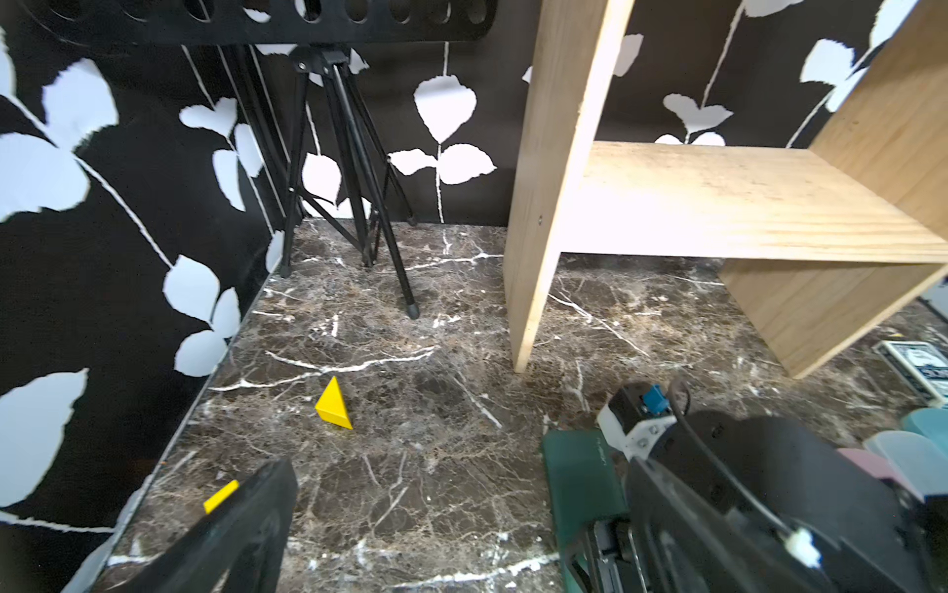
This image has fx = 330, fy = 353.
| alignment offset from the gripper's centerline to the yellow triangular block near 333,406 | 149 millimetres left; 193 millimetres down |
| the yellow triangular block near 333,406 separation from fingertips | 326 millimetres |
